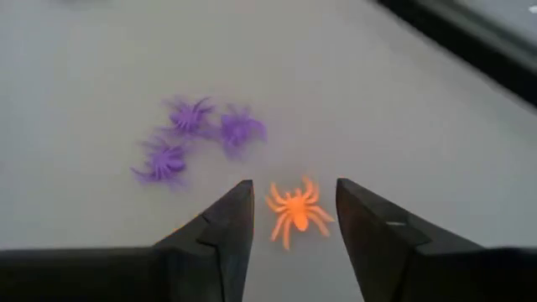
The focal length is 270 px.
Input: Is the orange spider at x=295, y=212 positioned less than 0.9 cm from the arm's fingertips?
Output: No.
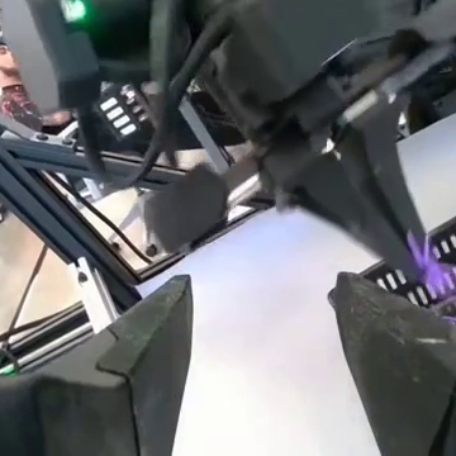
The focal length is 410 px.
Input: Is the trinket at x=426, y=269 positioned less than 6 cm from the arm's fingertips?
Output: No.
